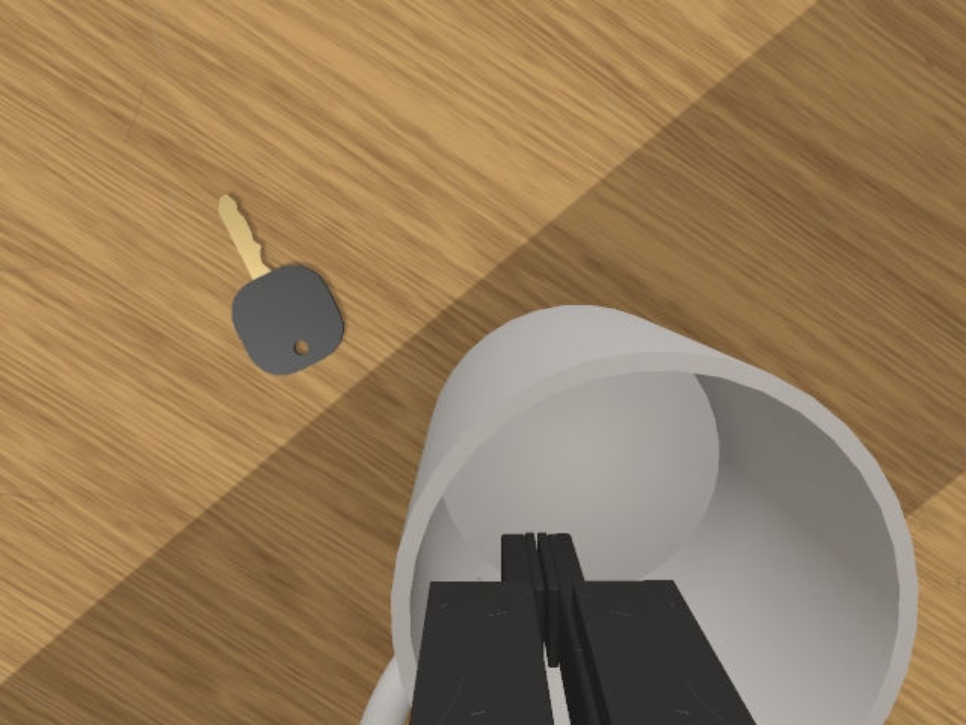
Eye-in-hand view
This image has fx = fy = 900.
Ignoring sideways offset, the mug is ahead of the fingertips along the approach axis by 8.3 cm.
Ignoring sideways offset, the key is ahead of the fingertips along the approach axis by 8.3 cm.
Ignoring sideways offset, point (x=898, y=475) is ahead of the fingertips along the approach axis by 8.7 cm.
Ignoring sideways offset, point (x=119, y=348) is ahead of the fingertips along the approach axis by 8.6 cm.
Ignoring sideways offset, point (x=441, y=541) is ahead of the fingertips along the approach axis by 5.0 cm.
